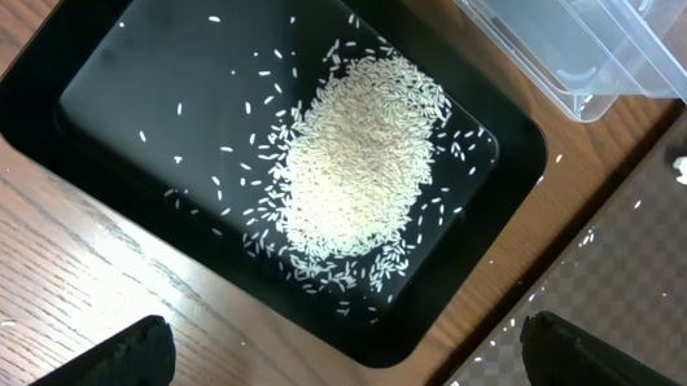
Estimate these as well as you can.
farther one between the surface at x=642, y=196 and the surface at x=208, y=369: The surface at x=642, y=196
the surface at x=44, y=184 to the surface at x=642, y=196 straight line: 42.3 cm
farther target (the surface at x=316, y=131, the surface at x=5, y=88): The surface at x=316, y=131
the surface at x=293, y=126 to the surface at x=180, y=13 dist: 9.3 cm
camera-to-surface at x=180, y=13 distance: 24.6 cm
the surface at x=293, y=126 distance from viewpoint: 26.9 cm
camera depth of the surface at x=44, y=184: 24.7 cm
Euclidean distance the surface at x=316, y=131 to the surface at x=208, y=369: 17.7 cm
